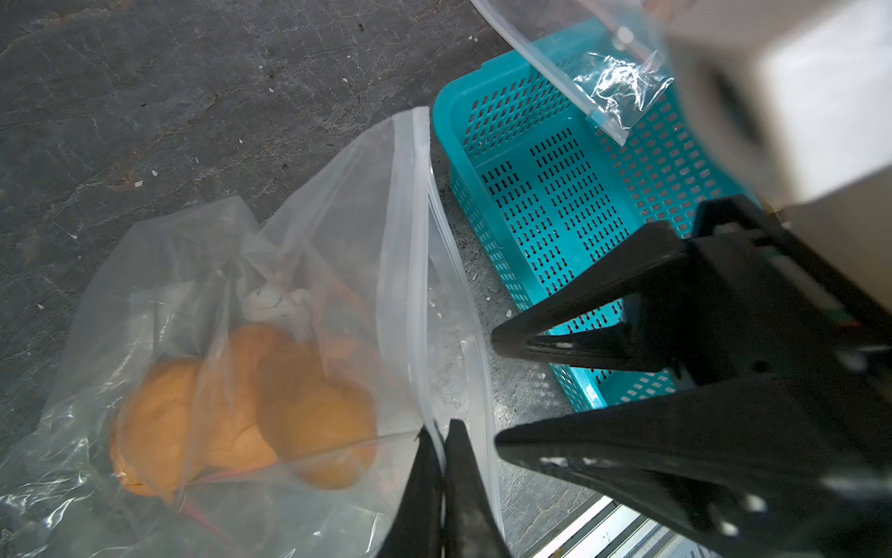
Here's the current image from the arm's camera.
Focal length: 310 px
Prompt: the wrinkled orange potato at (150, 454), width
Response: 5.8 cm

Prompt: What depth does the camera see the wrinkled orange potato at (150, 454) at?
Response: 21.7 cm

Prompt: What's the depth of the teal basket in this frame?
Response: 36.5 cm

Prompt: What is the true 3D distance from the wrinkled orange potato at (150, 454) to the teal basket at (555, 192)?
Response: 42.0 cm

